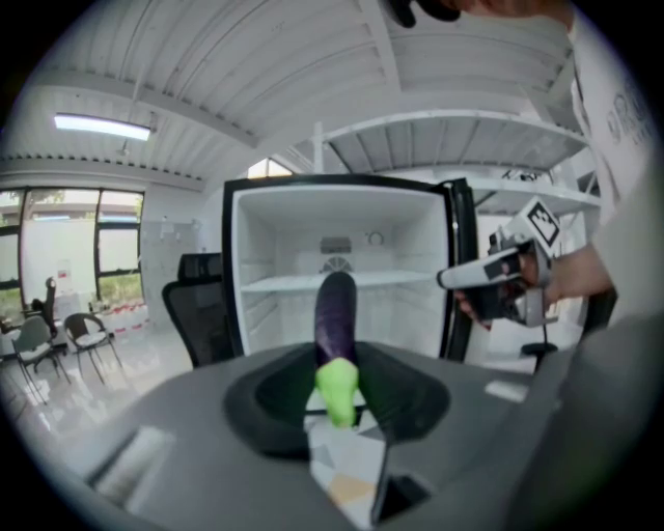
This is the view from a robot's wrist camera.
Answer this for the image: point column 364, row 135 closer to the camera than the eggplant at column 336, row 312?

No

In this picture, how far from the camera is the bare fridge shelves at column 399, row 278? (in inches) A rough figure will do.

10 in

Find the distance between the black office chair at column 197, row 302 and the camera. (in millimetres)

692 mm

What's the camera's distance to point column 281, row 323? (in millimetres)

430 mm

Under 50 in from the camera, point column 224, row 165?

No

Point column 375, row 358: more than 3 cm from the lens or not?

Yes

